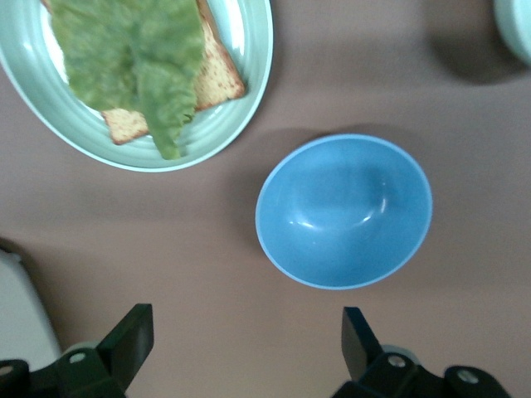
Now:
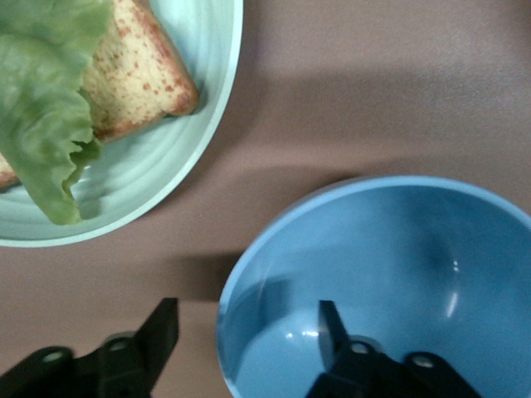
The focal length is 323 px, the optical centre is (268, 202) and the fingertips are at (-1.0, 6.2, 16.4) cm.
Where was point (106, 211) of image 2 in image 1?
[191, 152]
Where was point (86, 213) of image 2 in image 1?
[181, 153]
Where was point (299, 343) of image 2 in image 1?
[297, 227]
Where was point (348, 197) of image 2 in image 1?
[327, 146]
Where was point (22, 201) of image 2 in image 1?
[141, 147]
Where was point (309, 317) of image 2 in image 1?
[302, 213]
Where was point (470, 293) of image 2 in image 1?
[390, 199]
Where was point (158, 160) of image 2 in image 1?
[220, 124]
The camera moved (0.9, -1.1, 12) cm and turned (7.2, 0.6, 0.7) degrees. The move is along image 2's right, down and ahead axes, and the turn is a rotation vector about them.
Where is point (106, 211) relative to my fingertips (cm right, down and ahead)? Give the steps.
Same point in image 1: (191, 152)
Lens distortion: small
Corrected for the turn = (191, 152) rotated by (-7.2, -0.6, -0.7) degrees = (188, 194)
Disparity in x = 188 − 106 = 82 px
Pixels from centre = 188 − 268 = -80 px
Depth = (focal length × move right − pixels from centre × move ahead) / disparity = (323 × 0.9 − (-80) × 12) / 82 = (290.7 − (-960)) / 82 = 1250.7 / 82 = 15.3 cm
Right of the camera = (x − centre x) × depth / focal length = (106 − 268) × 15.3 / 323 = -7.7 cm
Down from the camera = (y − centre y) × depth / focal length = (211 − 202) × 15.3 / 323 = 0.4 cm
Offset = (right, down, depth) − fingertips = (-7.7, 0.4, 15.3) − (-1.0, 6.2, 16.4) = (-6.7, -5.8, -1.1) cm
Between the fingers? no
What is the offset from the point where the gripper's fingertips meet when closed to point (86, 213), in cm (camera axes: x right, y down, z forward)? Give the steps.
Same point in image 1: (181, 153)
Lens distortion: small
Corrected for the turn = (181, 153) rotated by (-7.2, -0.6, -0.7) degrees = (178, 195)
Disparity in x = 178 − 86 = 92 px
Pixels from centre = 178 − 268 = -90 px
Depth = (focal length × move right − pixels from centre × move ahead) / disparity = (323 × 0.9 − (-90) × 12) / 92 = (290.7 − (-1080)) / 92 = 1370.7 / 92 = 14.9 cm
Right of the camera = (x − centre x) × depth / focal length = (86 − 268) × 14.9 / 323 = -8.4 cm
Down from the camera = (y − centre y) × depth / focal length = (213 − 202) × 14.9 / 323 = 0.5 cm
Offset = (right, down, depth) − fingertips = (-8.4, 0.5, 14.9) − (-1.0, 6.2, 16.4) = (-7.4, -5.7, -1.5) cm
Between the fingers? no
